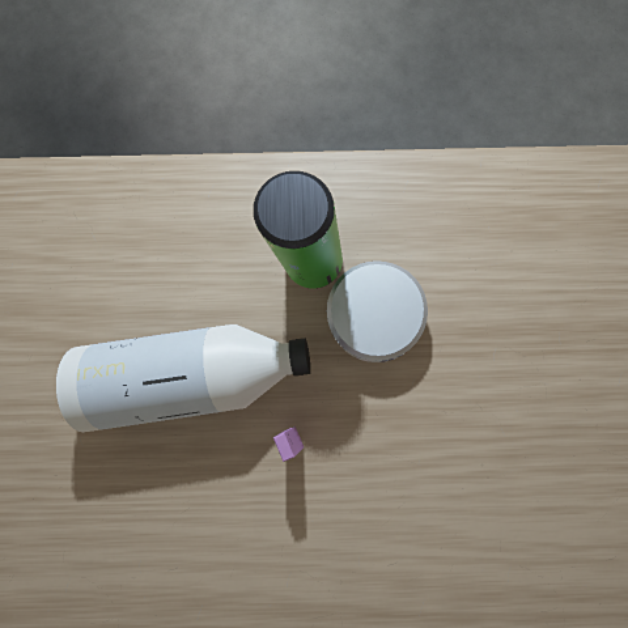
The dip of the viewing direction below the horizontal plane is 80 degrees.
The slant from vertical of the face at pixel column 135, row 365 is 75 degrees.
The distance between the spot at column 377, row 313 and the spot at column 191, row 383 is 155mm.
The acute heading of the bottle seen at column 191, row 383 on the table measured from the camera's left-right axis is 7 degrees.
